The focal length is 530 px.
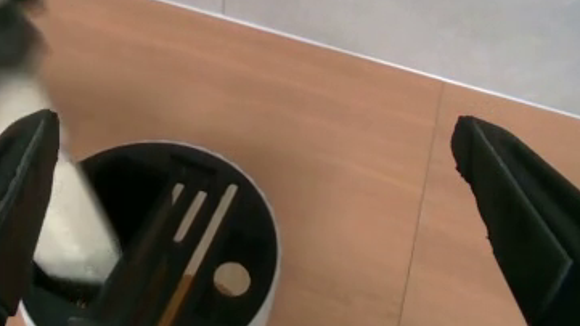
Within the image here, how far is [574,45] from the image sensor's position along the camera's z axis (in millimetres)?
674

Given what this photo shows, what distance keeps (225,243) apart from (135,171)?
75 mm

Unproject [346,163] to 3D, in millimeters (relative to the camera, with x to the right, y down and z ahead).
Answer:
(63, -1, 624)

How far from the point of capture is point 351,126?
2.181 feet

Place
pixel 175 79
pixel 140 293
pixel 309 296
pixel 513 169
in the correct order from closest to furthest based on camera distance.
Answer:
pixel 513 169 → pixel 140 293 → pixel 309 296 → pixel 175 79

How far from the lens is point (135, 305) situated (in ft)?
0.838

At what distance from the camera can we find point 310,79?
2.341 ft

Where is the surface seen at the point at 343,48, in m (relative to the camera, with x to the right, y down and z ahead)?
(0.073, -0.163, 0.757)

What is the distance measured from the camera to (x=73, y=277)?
0.262 m

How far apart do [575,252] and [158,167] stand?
259 millimetres

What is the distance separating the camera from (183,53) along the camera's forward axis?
721 mm

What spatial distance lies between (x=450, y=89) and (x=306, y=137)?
0.226m

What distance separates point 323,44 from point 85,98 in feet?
1.118

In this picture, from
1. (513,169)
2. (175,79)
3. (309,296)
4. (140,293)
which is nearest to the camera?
(513,169)

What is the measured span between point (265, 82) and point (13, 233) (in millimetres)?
626

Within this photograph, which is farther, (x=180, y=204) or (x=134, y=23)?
(x=134, y=23)

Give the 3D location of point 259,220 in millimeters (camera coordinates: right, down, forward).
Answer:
(-18, 33, 300)

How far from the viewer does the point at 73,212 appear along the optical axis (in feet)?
0.803

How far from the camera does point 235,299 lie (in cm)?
27.1

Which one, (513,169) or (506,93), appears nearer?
(513,169)

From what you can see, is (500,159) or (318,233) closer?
(500,159)

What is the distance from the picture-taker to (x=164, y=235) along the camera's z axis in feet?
0.933

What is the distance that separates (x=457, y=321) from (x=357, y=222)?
0.434ft
